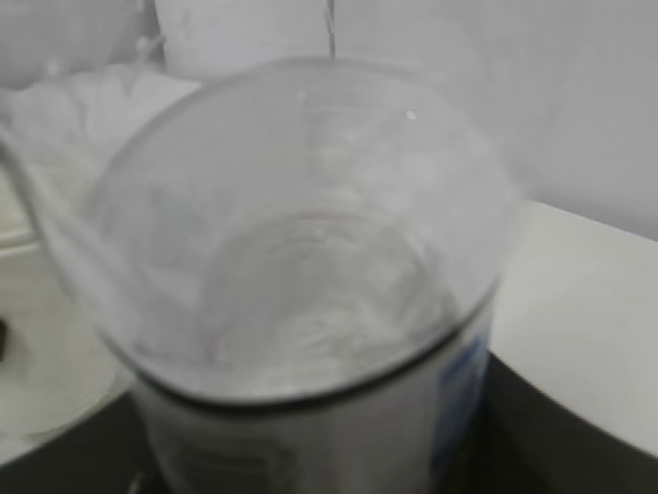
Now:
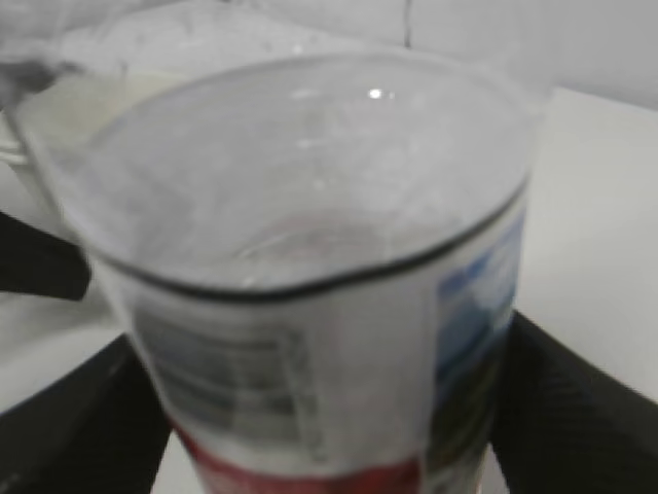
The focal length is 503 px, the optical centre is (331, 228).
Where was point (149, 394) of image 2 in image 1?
on the gripper
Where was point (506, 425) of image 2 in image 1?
on the gripper
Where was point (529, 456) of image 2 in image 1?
on the gripper
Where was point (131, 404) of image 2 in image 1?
on the gripper
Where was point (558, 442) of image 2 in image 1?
on the gripper
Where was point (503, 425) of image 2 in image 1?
on the gripper
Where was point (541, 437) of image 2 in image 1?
on the gripper
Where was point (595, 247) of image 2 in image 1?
hidden
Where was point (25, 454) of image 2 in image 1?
on the gripper
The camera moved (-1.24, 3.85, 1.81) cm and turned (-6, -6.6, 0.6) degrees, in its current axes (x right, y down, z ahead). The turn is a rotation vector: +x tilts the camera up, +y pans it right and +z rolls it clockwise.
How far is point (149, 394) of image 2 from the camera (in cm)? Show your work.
In image 1: it moves with the camera, so can't triangulate
Depth ≈ 10.0 cm
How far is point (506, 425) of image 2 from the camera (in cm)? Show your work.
In image 1: it moves with the camera, so can't triangulate
Depth ≈ 10.1 cm
